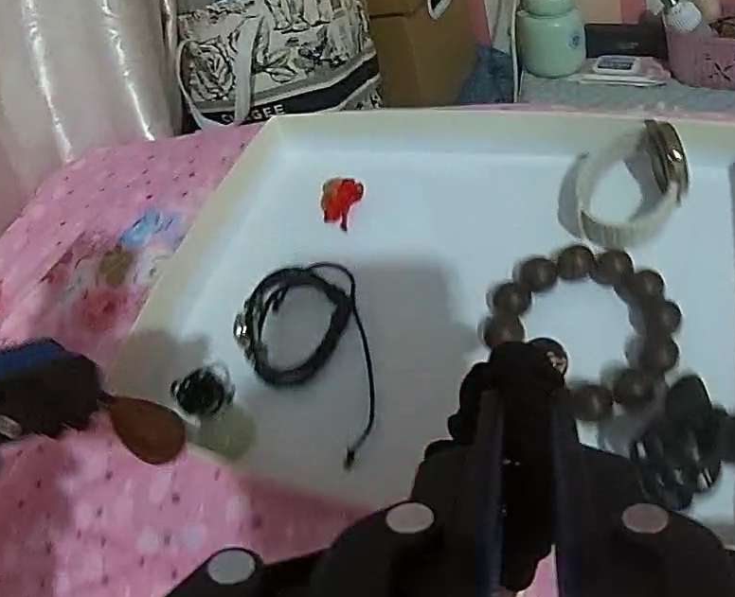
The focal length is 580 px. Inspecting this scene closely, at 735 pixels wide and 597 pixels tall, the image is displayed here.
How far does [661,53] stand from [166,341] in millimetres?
908

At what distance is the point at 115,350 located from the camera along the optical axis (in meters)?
0.356

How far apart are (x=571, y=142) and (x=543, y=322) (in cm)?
12.4

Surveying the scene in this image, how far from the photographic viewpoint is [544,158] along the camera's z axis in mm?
343

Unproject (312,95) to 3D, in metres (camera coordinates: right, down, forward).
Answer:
(-0.076, -0.244, 0.684)

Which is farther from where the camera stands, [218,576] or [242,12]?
[242,12]

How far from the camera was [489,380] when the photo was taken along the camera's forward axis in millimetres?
128

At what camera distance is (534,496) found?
104mm

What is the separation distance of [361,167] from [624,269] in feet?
0.646

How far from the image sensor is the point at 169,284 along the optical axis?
1.120 ft

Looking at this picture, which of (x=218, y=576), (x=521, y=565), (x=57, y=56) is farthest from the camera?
(x=57, y=56)

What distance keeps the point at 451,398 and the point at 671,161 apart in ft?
0.545

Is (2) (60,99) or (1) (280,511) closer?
(1) (280,511)

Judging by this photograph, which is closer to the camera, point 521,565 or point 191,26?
point 521,565

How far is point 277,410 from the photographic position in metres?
0.296

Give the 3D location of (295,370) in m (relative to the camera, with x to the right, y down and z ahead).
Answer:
(-0.038, 0.037, 0.299)

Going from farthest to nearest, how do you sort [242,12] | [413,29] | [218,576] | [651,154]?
[413,29] → [242,12] → [651,154] → [218,576]

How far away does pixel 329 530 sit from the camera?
25.0cm

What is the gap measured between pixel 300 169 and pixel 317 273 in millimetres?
114

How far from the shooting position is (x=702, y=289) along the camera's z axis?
10.07 inches

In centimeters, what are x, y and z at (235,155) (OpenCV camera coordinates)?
(-10.6, -10.7, 43.6)

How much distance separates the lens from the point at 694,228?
0.278 meters
